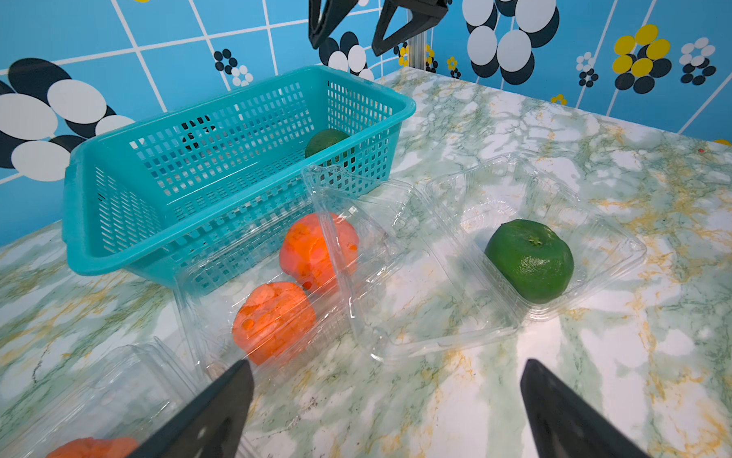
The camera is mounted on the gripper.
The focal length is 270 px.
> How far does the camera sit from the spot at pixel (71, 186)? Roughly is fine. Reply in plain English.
Seen from the camera, the spot at pixel (71, 186) lies at a depth of 11in.
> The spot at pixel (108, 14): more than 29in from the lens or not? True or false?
False.
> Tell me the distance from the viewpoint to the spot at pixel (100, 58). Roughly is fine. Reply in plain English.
Seen from the camera, the spot at pixel (100, 58) lies at a depth of 16in.
